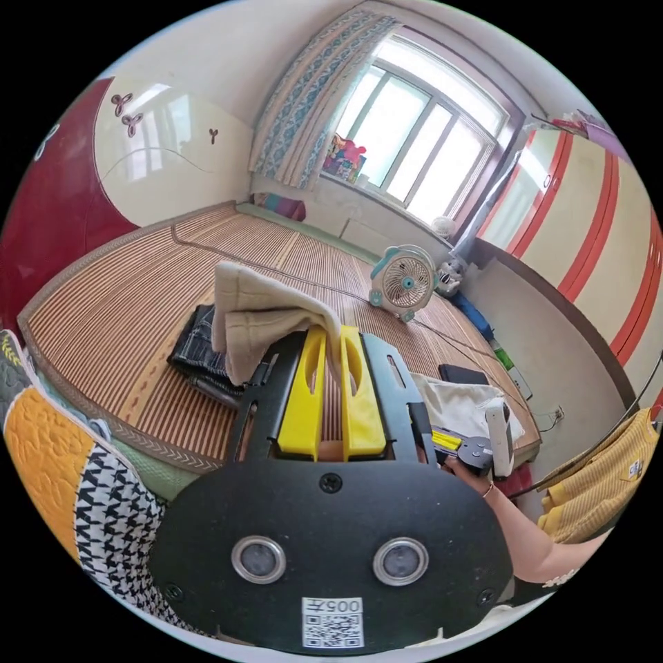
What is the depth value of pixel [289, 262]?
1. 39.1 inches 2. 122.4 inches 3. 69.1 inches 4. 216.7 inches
1
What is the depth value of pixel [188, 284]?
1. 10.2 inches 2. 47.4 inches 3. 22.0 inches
3
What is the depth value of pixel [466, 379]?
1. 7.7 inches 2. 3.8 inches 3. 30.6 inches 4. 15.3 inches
3
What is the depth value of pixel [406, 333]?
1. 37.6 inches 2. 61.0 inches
1
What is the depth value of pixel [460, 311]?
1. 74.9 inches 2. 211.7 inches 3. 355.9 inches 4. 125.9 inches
1
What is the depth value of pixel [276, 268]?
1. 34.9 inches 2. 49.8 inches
1
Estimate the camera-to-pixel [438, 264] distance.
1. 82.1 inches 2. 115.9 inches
1
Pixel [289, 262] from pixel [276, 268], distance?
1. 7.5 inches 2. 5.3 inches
2
